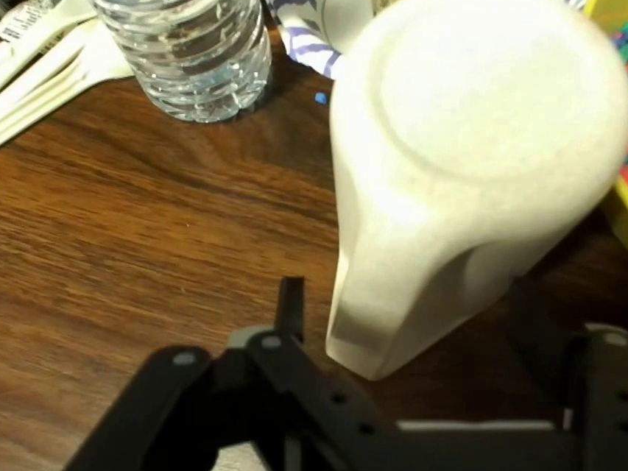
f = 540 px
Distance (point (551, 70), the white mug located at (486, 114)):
1.8 centimetres
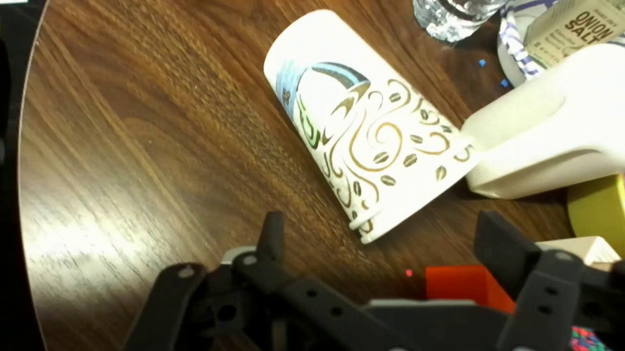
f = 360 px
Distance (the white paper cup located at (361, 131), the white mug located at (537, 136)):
10.5 centimetres
